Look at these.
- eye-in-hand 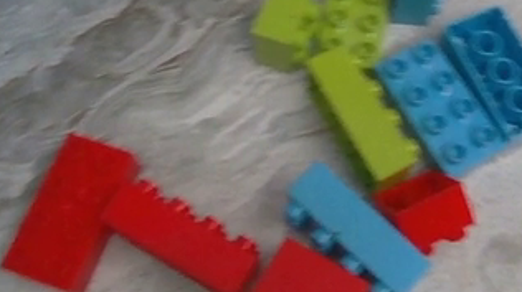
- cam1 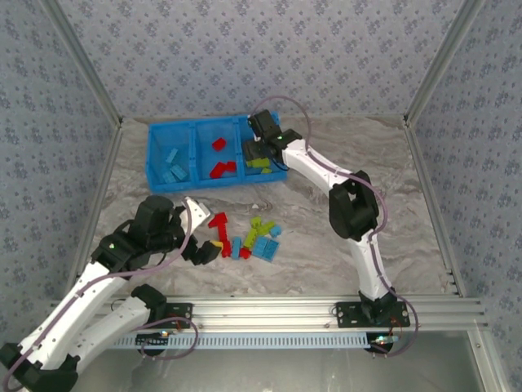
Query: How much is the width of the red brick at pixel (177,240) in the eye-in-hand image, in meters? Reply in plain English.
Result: That'd be about 0.022 metres.
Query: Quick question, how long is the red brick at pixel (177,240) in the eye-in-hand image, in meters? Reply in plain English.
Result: I make the red brick at pixel (177,240) in the eye-in-hand image about 0.065 metres.
